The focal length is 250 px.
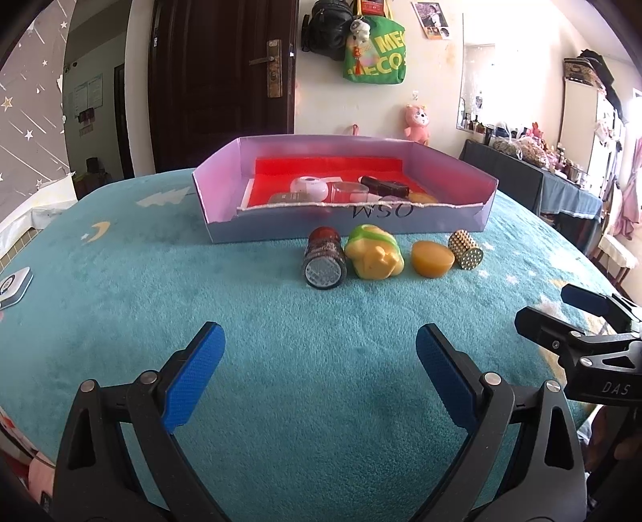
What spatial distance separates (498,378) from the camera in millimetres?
61

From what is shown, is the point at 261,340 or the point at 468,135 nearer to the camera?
the point at 261,340

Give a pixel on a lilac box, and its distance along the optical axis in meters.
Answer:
(437,225), 0.232 meters

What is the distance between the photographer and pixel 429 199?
0.889 feet

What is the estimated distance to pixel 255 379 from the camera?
110 mm

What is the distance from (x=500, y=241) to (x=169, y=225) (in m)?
0.382

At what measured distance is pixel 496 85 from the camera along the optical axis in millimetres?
1036

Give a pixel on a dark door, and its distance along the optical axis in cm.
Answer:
[221, 84], 80.8 cm

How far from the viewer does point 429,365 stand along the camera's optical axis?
0.294 ft

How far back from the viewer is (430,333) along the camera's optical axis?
0.093 metres

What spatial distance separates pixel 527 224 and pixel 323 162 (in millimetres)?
347

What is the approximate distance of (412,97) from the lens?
1.107m

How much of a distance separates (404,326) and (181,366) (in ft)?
0.403

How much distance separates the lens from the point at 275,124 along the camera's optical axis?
2.915ft

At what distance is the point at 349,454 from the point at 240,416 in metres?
0.052

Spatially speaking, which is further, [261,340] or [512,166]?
[512,166]

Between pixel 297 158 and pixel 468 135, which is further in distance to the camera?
pixel 468 135

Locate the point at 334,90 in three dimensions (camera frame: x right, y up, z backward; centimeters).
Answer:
(8.0, 85.0, -106.7)

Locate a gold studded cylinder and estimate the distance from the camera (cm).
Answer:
(466,250), 18.3 cm

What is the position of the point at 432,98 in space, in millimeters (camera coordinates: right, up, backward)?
(660, 915, -1111)
